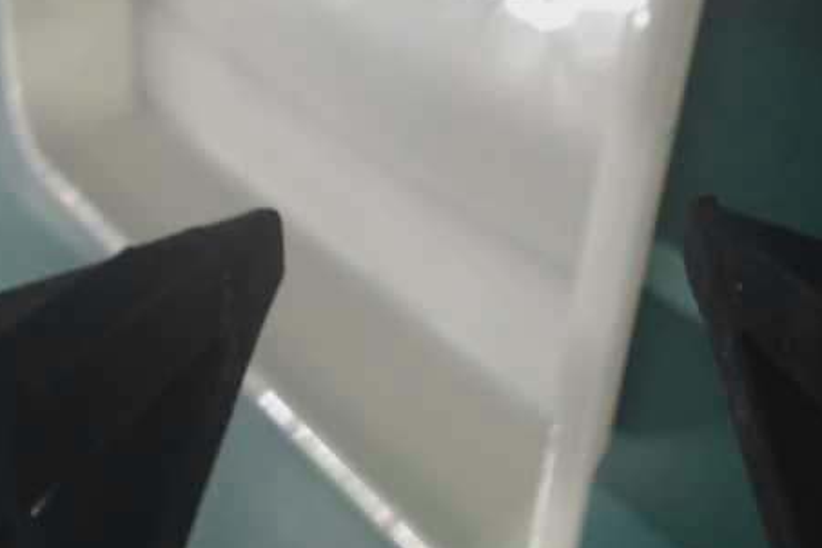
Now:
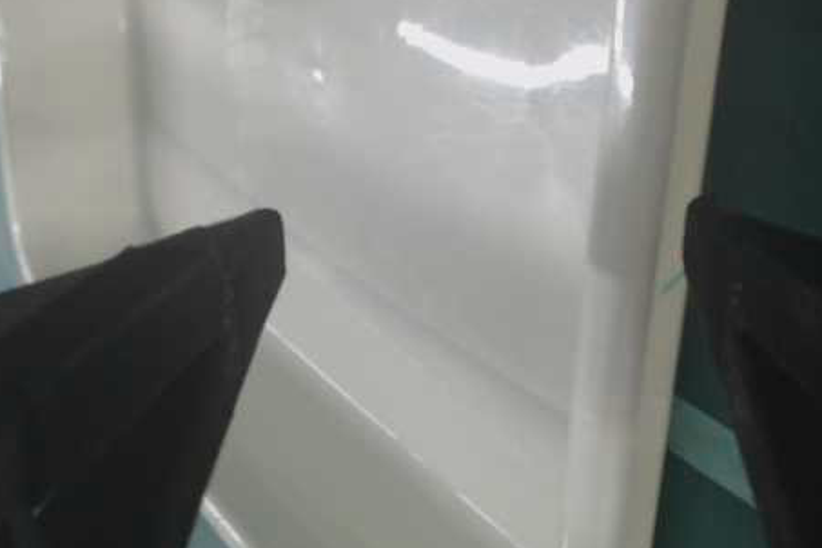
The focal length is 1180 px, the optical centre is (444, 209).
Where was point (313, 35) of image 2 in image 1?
out of view
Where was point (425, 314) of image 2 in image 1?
[425, 179]
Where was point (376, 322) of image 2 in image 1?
[377, 186]
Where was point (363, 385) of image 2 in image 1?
[361, 243]
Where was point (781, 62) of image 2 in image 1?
out of view
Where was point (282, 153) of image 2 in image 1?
[289, 32]
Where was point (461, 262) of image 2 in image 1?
[464, 133]
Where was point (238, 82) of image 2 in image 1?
out of view
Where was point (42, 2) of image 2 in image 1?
out of view
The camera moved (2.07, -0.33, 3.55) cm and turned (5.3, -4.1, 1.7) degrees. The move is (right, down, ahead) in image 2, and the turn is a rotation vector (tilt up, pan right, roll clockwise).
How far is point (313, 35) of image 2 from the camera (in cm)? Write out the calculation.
Same point in image 1: out of view, so can't triangulate
Depth ~ 27.6 cm
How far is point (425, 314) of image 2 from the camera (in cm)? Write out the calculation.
Same point in image 1: (425, 179)
Lens distortion: small
Corrected for the turn = (425, 179) rotated by (-5.3, 4.1, -1.7) degrees = (510, 288)
Disparity in x = 510 - 425 = 85 px
Pixels from centre = 510 - 444 = 66 px
Depth = (focal length * move right - pixels from centre * move ahead) / disparity = (1180 * 2.07 - 66 * 3.55) / 85 = (2442.6 - 234.3) / 85 = 2208.3 / 85 = 26.0 cm
